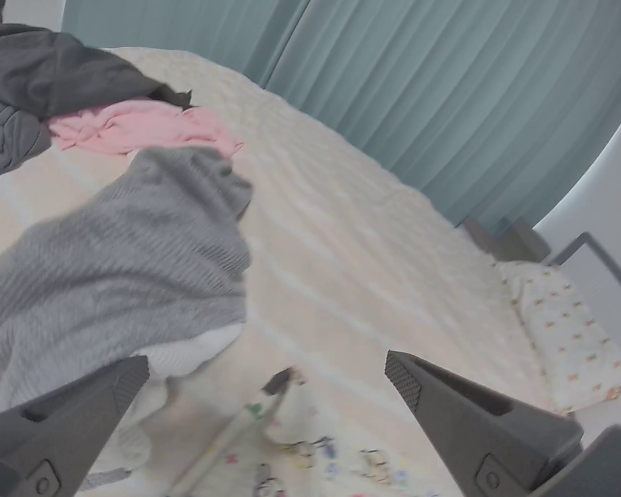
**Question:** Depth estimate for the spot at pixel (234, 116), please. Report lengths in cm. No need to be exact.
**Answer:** 51 cm

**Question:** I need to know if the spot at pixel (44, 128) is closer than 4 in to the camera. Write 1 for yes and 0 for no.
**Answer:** 0

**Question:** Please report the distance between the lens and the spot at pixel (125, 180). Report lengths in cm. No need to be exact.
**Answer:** 16 cm

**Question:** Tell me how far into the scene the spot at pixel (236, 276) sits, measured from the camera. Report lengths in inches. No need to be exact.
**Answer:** 7 in

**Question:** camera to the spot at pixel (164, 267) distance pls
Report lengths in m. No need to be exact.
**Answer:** 0.12 m

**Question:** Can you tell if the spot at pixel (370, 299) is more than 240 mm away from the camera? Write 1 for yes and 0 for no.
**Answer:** 1

